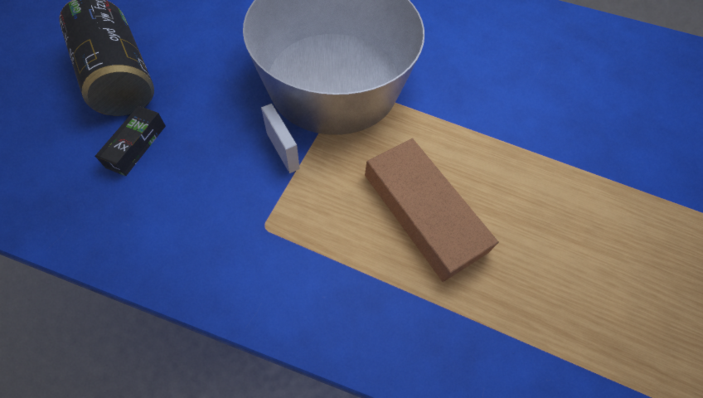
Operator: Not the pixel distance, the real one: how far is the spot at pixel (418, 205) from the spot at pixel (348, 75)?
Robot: 193 millimetres.
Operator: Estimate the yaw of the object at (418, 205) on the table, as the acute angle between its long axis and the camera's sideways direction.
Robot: 58°.
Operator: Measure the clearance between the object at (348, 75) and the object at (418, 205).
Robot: 44 millimetres.
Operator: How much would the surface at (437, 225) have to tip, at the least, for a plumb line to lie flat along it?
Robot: 90°.
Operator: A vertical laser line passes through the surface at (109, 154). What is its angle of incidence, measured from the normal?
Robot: 0°.
